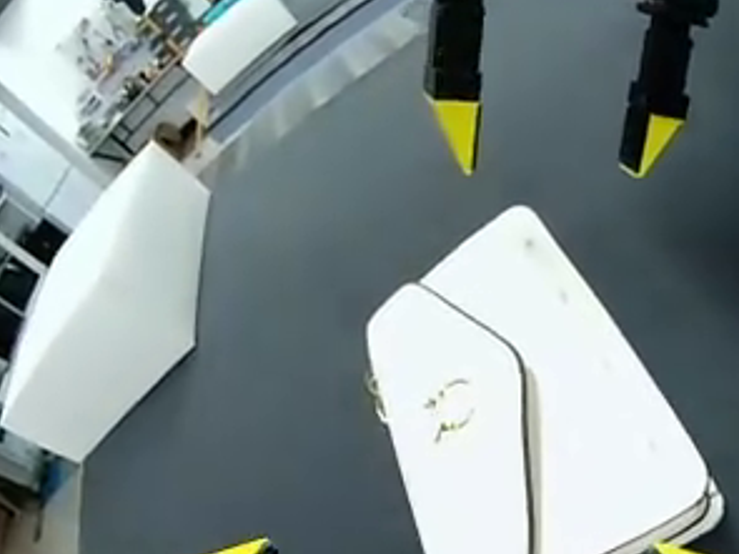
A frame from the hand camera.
1. Work out how far the spot at pixel x=184, y=362 is from the camera's viewpoint. Round it. Spell it out.
fifty-nine centimetres
2. I'm wondering how far the spot at pixel x=414, y=8 is from the spot at pixel x=184, y=362. Round it. Spell it out.
seventy centimetres
3. In this picture, how far from the camera is the spot at pixel x=239, y=467? Round it. Spell it out.
forty-two centimetres
4. depth from camera for the spot at pixel x=16, y=312
Round it. Spell it out.
three hundred ten centimetres
5. What's the camera's distance to the spot at pixel x=594, y=209? Round it. Spell it out.
thirty-five centimetres
6. Need to know if the spot at pixel x=499, y=94 is further from the camera than the spot at pixel x=414, y=8. Return a boolean.
false
7. Work out how far the spot at pixel x=16, y=312 is from the spot at pixel x=499, y=94. Round it. Spell it out.
three hundred sixty-nine centimetres
8. Does the gap between the lens and the spot at pixel x=402, y=347 exceed 40 centimetres? Return a boolean.
false
